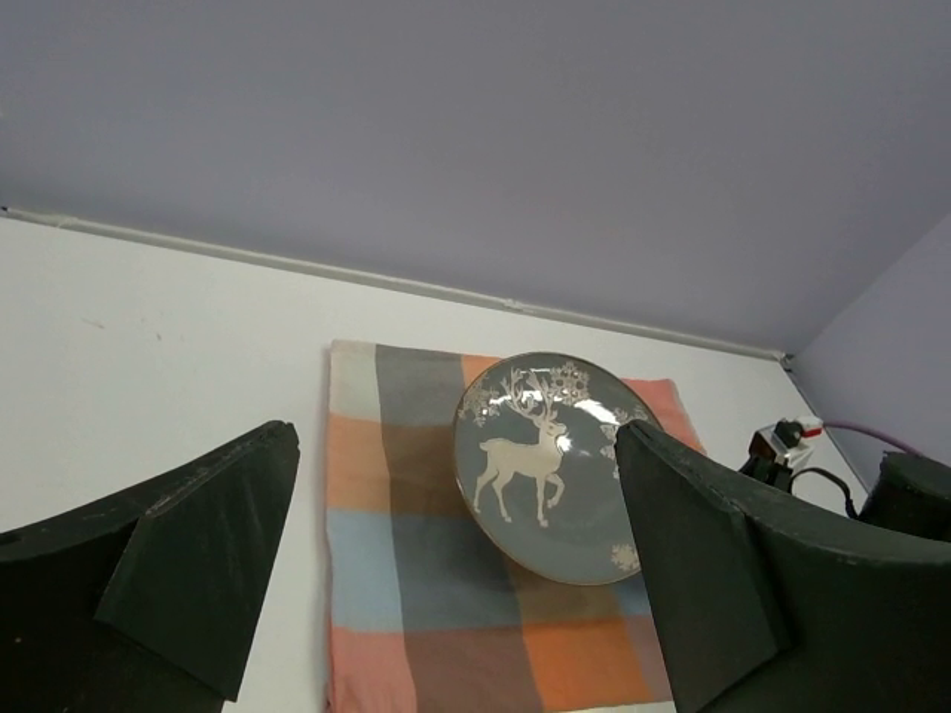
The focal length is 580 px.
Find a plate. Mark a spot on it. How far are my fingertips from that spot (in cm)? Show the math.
Where the fingertips would meet: at (456, 428), depth ≈ 14.9 cm
Plate: at (540, 416), depth ≈ 52.4 cm
Forward = object depth - fingertip depth = 52.4 - 14.9 = 37.5 cm
Right of the fingertips ≈ 6.0 cm
Down from the fingertips ≈ 3.0 cm
Total distance = sqrt(forward^2 + right^2 + down^2) = sqrt(37.5^2 + 6.0^2 + 3.0^2) = 38.1 cm
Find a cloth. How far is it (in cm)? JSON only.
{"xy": [440, 624], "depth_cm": 46.4}
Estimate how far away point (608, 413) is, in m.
0.538
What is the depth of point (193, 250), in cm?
66.0
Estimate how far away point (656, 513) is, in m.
0.121
